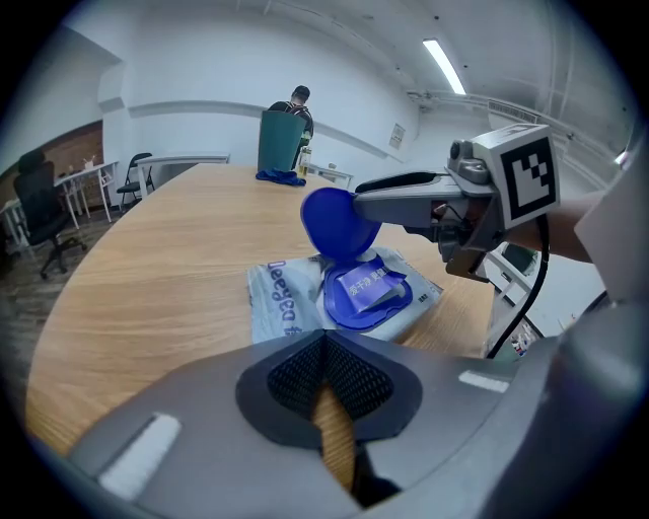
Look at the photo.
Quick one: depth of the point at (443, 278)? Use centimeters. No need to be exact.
About 25 centimeters.

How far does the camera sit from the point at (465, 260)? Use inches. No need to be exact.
About 5 inches.

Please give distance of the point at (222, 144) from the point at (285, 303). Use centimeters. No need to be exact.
About 277 centimeters.

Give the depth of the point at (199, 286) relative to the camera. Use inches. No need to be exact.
About 5 inches.

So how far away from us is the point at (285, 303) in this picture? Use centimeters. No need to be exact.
About 11 centimeters.

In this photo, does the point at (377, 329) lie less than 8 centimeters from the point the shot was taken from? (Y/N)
N.

